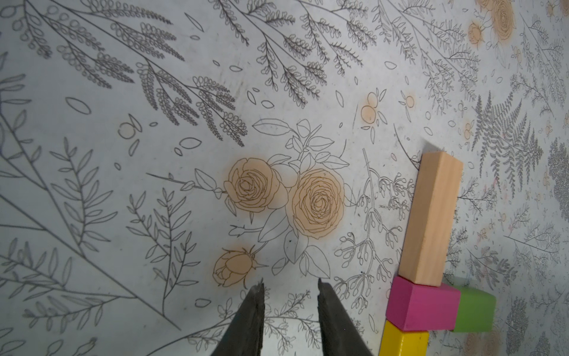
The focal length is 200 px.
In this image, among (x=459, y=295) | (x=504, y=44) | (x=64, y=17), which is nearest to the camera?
(x=64, y=17)

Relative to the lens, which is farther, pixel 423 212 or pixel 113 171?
pixel 423 212

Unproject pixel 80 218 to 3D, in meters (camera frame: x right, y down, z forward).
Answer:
(-0.078, 0.014, 0.075)

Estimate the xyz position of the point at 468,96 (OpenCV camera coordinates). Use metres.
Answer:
(0.159, -0.068, 0.175)

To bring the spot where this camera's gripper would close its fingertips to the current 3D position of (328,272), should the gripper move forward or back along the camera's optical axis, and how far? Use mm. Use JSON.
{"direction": "forward", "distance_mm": 27}

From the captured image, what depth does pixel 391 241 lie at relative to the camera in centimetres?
14.3

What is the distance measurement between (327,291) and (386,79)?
129 mm

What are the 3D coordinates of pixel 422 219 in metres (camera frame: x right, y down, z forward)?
(0.095, 0.027, 0.140)

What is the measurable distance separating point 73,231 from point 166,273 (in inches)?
1.43

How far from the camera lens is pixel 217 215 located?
95 millimetres

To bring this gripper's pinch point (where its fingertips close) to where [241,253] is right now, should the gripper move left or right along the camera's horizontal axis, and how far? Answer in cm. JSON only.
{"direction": "left", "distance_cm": 2.3}

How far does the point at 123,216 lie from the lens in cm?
8.1

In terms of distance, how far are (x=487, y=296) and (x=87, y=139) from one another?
291mm

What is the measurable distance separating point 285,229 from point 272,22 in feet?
0.335

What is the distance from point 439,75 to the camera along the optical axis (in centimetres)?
15.8

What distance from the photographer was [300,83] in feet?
0.361

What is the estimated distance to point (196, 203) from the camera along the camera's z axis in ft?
0.300

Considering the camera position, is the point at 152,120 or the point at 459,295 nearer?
the point at 152,120

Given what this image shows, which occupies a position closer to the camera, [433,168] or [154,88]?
[154,88]

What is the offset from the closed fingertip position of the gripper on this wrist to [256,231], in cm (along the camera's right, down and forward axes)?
(-1.6, -2.5, 0.8)

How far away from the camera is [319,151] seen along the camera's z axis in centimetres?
11.7

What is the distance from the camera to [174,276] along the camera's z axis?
8.9cm

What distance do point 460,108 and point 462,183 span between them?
0.201 ft

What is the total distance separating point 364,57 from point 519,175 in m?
0.237

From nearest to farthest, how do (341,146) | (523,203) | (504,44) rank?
(341,146), (504,44), (523,203)

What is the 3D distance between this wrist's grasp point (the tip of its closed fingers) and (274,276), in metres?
0.014

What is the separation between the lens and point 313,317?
11.9 cm
